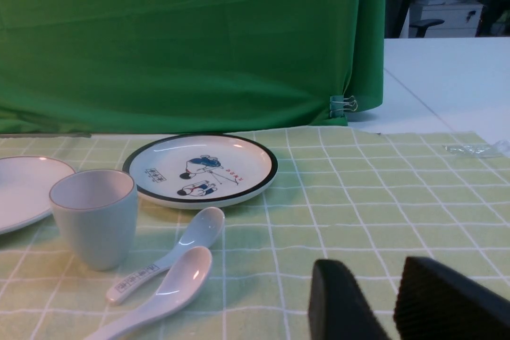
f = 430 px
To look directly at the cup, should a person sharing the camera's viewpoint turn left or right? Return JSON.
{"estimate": "left"}

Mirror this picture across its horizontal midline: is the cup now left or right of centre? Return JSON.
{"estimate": "left"}

